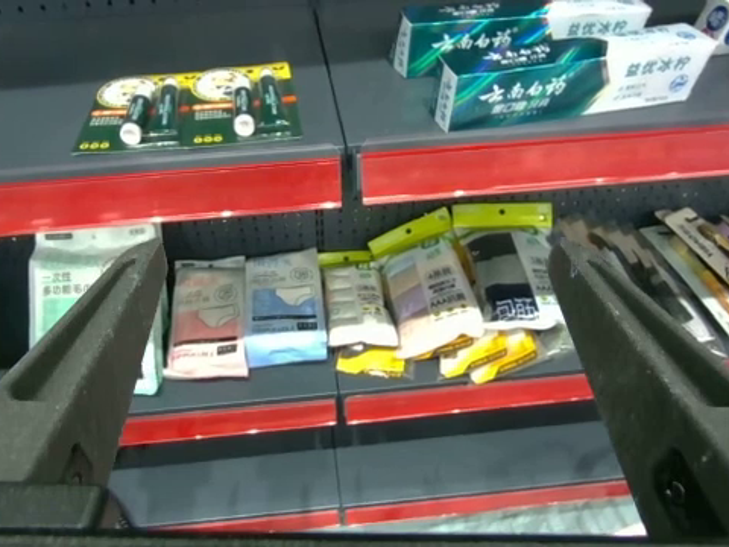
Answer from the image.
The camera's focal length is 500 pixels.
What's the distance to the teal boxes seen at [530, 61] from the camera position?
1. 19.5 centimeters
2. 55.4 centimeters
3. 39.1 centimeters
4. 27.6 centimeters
3. 39.1 centimeters

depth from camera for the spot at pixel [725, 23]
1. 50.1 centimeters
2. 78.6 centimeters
1. 50.1 centimeters

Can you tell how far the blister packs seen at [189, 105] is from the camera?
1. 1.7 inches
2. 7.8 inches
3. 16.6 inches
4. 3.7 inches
3. 16.6 inches

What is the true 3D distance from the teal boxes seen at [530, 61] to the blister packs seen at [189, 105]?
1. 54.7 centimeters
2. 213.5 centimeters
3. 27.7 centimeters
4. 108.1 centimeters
3. 27.7 centimeters

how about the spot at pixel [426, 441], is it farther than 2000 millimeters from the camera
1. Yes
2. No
2. No

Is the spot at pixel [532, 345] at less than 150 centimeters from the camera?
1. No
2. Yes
2. Yes

